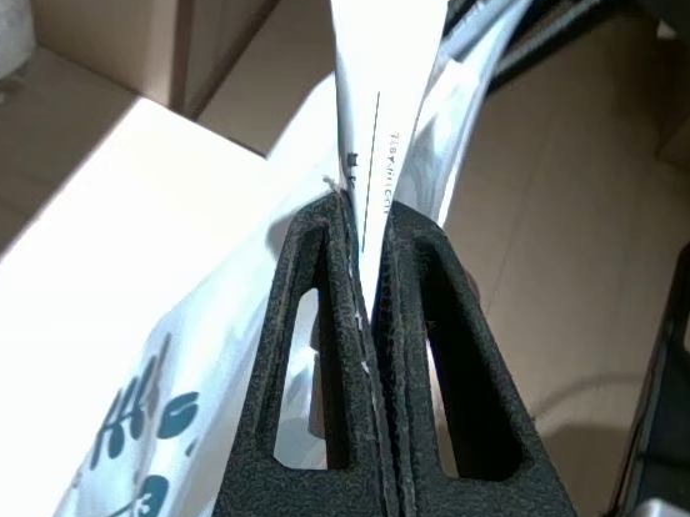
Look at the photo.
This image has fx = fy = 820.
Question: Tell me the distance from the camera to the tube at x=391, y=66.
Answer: 0.116 m.

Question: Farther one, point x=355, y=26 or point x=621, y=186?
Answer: Point x=621, y=186.

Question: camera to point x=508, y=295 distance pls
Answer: 1.332 m.

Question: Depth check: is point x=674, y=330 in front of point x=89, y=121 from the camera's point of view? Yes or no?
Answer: No.

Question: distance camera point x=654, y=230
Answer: 1.501 m.

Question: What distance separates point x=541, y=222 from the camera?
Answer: 1.431 m.

